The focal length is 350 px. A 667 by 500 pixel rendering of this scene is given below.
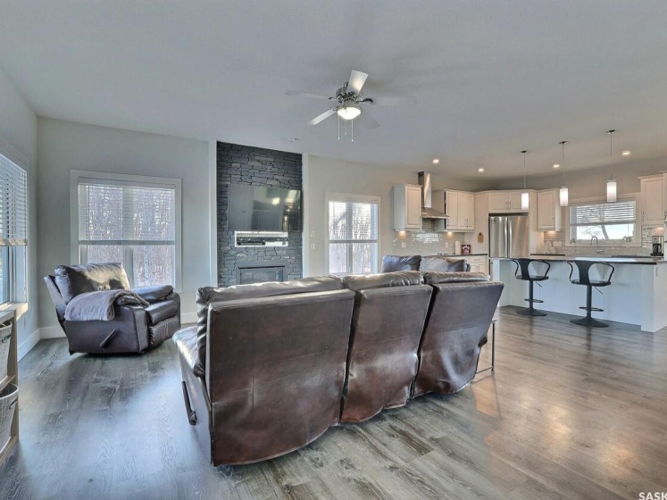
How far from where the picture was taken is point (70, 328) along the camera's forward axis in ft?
11.5

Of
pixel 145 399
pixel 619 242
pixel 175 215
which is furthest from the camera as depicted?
pixel 619 242

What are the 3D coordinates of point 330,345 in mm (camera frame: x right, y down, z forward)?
(-14, 525, 1916)

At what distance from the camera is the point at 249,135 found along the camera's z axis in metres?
5.00

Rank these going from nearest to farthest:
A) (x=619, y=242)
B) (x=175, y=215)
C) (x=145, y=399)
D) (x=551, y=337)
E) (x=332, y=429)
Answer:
(x=332, y=429)
(x=145, y=399)
(x=551, y=337)
(x=175, y=215)
(x=619, y=242)

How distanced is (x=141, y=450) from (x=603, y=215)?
8635 mm

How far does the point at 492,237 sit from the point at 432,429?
695 cm

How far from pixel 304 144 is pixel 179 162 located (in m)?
1.87

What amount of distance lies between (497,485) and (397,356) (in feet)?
2.72

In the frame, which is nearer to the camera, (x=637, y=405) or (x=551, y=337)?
(x=637, y=405)

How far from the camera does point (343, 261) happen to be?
6.75 metres

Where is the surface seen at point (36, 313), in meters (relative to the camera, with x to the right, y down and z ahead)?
(-3.59, 0.77, 4.18)

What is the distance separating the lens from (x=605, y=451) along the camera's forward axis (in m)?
1.93

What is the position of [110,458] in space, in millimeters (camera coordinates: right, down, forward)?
(-1225, 1144, 1901)

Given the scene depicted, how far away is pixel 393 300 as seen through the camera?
2.07 metres

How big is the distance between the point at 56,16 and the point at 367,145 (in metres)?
4.00

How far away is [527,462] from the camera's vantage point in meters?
1.85

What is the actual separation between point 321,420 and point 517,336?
3258mm

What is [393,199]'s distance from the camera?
7356 mm

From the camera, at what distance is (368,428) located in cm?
221

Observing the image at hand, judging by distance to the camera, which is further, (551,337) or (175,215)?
(175,215)

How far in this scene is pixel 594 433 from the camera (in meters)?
2.12

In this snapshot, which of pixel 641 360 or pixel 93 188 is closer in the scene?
pixel 641 360
